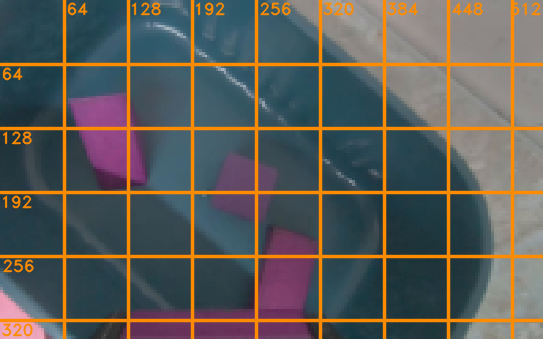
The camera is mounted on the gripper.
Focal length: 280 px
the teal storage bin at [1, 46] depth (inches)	4.3
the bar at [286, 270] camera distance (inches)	6.8
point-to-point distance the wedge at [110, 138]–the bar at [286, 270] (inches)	5.0
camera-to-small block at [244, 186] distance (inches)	6.1
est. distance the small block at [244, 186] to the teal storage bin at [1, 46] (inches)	5.4
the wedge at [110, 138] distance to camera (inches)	5.7
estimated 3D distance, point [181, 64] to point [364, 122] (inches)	4.7
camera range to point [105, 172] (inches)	6.0
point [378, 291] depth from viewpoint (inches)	7.2
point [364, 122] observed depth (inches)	6.3
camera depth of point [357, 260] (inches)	7.9
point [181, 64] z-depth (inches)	7.2
